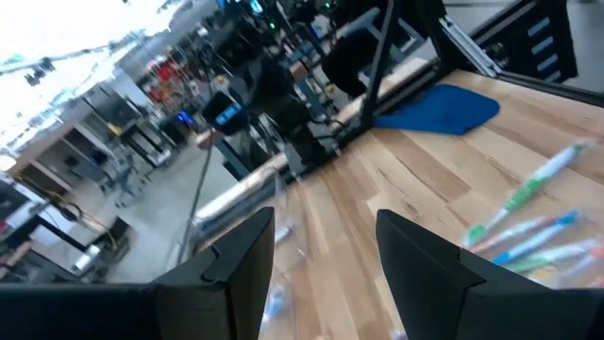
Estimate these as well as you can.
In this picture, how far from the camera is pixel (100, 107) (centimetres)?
The z-distance from the camera to pixel (100, 107) is 467.7 centimetres.
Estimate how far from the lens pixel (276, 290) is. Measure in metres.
The distance between the lens and pixel (276, 290) is 0.483 metres.
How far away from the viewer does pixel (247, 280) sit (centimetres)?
Seen from the camera, pixel (247, 280) lies at a depth of 6.4 centimetres.
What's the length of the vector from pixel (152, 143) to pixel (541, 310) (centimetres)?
A string stretched from pixel (152, 143) to pixel (541, 310) would measure 564.8 centimetres.
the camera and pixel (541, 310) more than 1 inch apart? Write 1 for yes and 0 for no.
1
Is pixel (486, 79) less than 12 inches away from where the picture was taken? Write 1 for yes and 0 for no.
0
